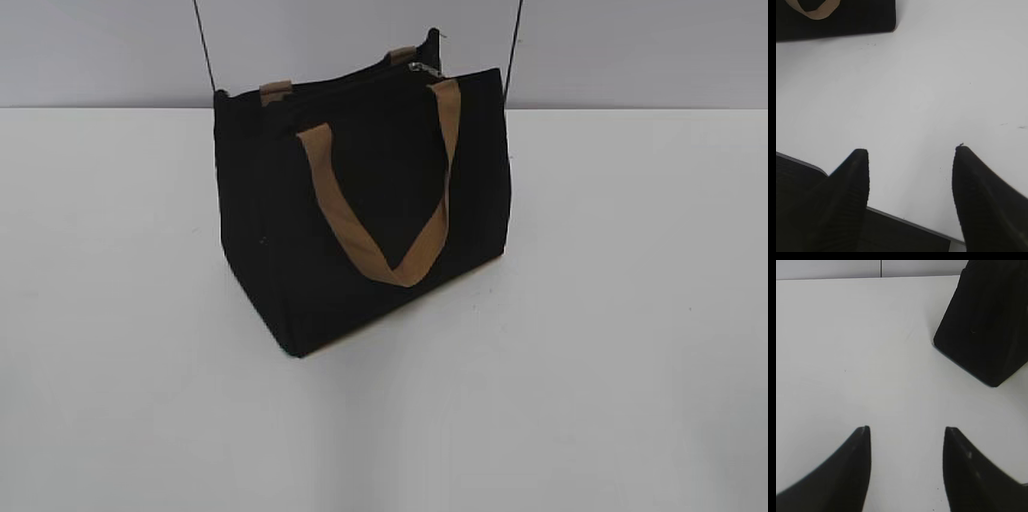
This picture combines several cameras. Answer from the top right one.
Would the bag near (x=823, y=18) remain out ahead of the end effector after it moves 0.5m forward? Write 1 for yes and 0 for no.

0

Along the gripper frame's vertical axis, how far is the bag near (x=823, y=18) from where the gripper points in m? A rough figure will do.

0.04m up

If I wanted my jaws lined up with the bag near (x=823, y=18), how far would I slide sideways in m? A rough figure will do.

0.13m left

